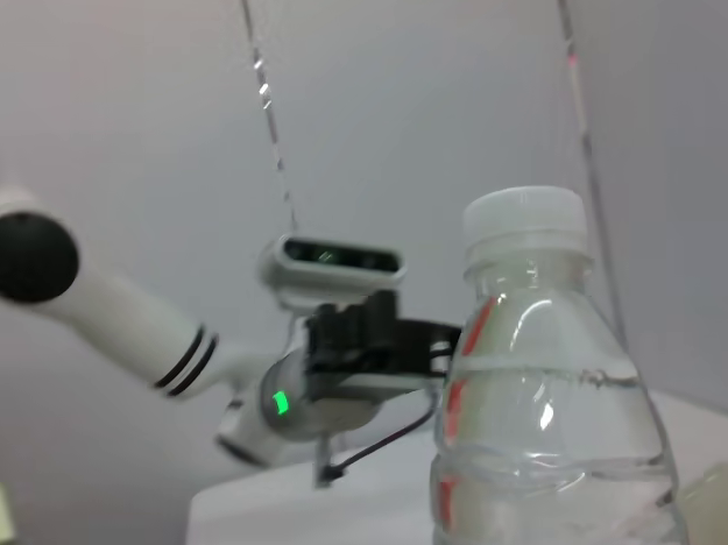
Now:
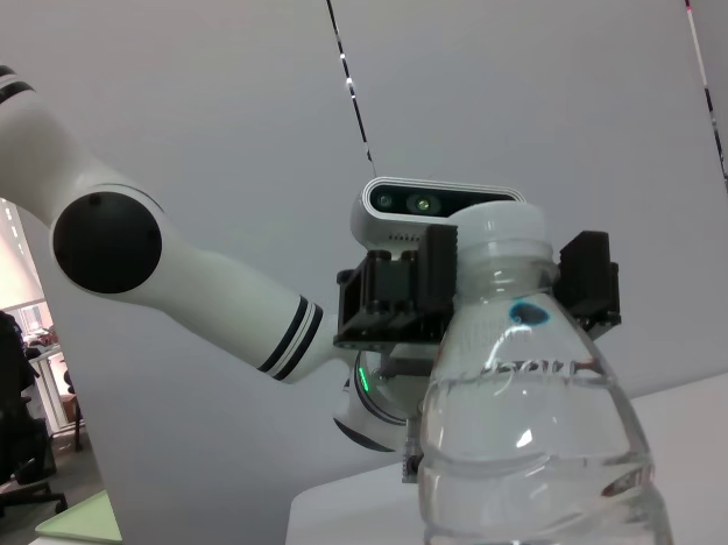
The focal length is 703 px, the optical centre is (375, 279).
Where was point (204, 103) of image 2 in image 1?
[120, 114]
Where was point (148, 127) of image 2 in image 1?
[60, 133]
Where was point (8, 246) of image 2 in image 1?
out of view
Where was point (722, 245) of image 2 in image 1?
[589, 284]
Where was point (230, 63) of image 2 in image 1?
[149, 79]
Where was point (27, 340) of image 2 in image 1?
out of view
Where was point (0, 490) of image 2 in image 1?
out of view
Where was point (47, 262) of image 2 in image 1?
out of view
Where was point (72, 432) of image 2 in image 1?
out of view
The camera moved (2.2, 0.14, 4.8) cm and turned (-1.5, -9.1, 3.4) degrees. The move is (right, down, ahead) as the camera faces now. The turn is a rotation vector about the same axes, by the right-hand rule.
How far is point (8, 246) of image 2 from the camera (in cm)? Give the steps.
In image 1: out of view, so can't triangulate
Depth ≈ 538.4 cm
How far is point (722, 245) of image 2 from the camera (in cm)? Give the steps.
In image 1: (589, 284)
Lens distortion: small
Corrected for the turn = (589, 284) rotated by (1.5, 9.1, -3.4) degrees = (718, 248)
Shift in x = 718 - 722 = -4 px, too small to triangulate
Depth ≈ 84.7 cm
